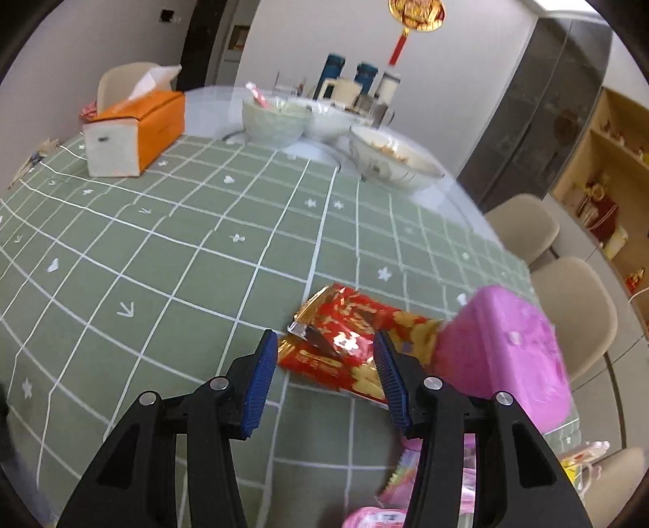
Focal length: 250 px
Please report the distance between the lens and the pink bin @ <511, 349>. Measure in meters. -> 0.082 m
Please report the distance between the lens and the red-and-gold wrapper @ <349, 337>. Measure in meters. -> 0.139 m
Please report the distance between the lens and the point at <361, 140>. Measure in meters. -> 0.331 m
